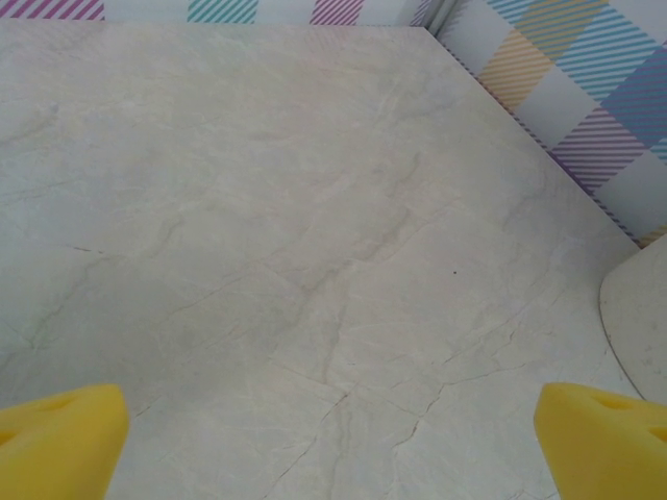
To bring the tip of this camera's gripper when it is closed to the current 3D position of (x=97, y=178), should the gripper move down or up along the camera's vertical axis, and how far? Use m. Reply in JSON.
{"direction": "up", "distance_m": 0.089}

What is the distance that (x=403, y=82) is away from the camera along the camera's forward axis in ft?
1.80

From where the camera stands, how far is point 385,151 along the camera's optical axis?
0.45 metres

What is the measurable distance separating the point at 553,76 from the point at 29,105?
2.106 ft

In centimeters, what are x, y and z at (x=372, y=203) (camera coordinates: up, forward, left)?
(4.6, 39.2, -4.3)

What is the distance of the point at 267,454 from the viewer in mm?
239

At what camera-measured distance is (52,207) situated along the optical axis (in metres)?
0.28

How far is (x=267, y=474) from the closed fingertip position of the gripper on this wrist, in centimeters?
17.2

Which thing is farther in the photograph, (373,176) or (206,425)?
(373,176)

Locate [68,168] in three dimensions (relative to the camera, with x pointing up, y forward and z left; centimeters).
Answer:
(6.1, 29.7, 19.0)

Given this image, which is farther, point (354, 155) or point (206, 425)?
point (354, 155)

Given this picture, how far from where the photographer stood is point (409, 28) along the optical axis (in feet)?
2.15

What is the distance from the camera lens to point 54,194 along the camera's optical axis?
0.28 meters

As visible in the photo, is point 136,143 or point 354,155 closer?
point 136,143

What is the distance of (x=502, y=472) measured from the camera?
0.933ft

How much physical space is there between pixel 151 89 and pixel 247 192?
0.457ft

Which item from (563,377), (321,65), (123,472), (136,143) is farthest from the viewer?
(321,65)

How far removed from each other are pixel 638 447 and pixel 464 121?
1.776 feet

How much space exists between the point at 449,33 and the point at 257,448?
71.1cm

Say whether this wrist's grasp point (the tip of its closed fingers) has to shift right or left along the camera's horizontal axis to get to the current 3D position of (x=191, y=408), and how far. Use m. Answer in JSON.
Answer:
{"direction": "left", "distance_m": 0.081}

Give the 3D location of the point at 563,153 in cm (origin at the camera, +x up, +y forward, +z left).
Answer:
(14.6, 60.6, -35.2)

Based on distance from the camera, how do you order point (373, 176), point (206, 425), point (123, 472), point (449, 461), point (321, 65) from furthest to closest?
point (321, 65), point (373, 176), point (449, 461), point (206, 425), point (123, 472)

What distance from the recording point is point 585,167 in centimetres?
58.8

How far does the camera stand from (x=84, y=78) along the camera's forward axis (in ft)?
1.15

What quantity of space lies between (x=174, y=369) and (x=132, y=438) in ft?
0.14

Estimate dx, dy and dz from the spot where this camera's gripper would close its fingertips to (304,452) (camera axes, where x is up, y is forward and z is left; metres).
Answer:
(-0.087, 0.155, 0.015)

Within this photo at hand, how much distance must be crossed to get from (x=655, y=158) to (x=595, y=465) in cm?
60.7
